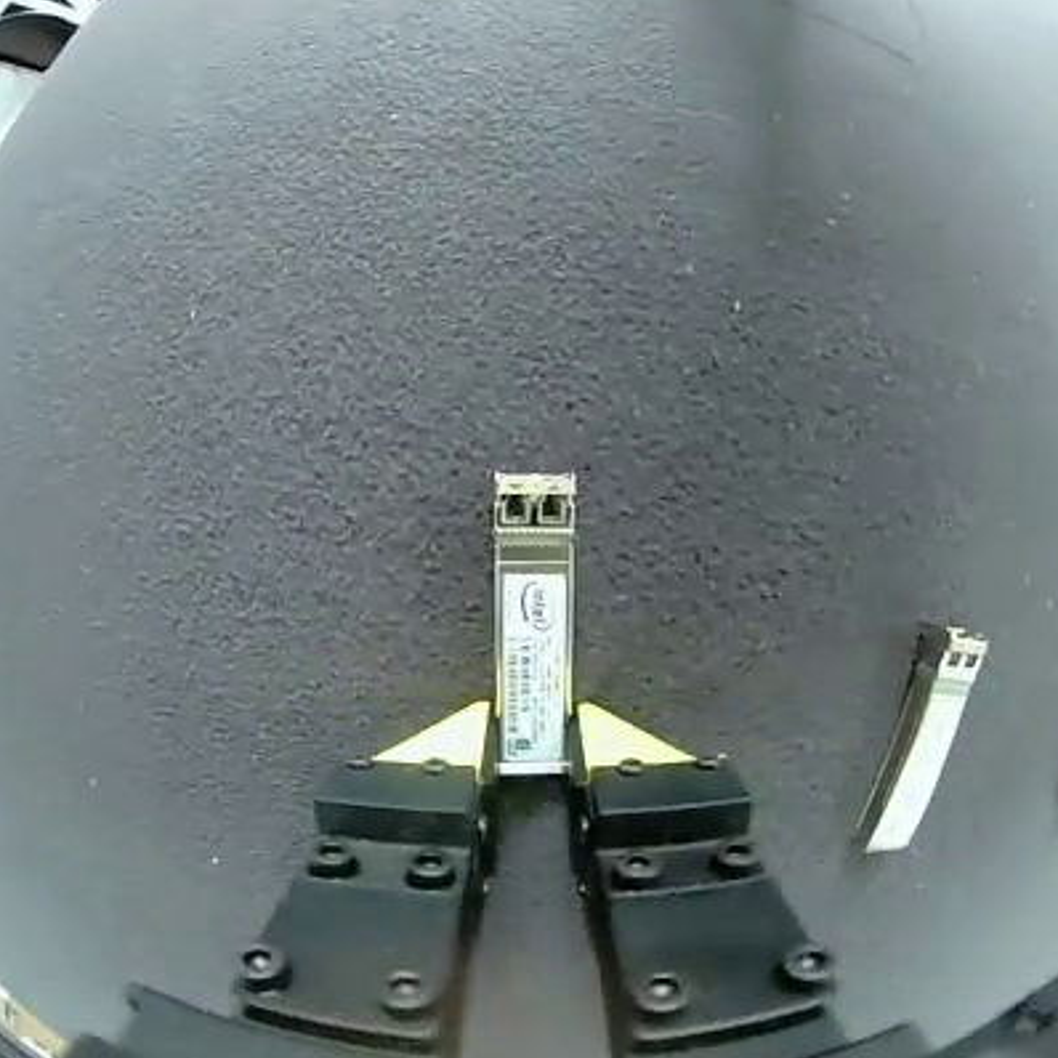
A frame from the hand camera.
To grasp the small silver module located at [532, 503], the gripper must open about 14 mm.
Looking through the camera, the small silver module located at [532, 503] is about 100 mm away.
